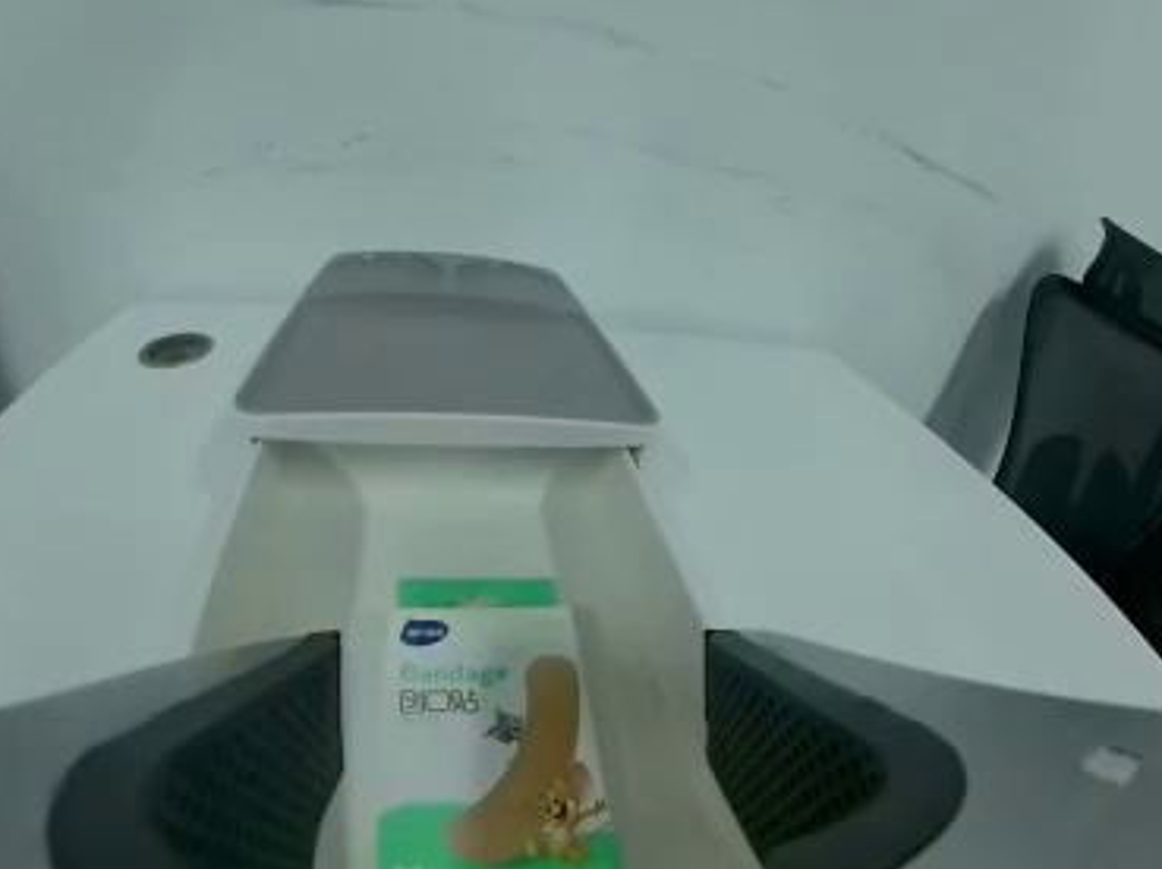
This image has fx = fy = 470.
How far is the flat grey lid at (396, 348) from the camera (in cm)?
26.1
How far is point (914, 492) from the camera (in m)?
0.355
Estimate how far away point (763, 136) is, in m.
0.472
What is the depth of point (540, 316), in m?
0.314
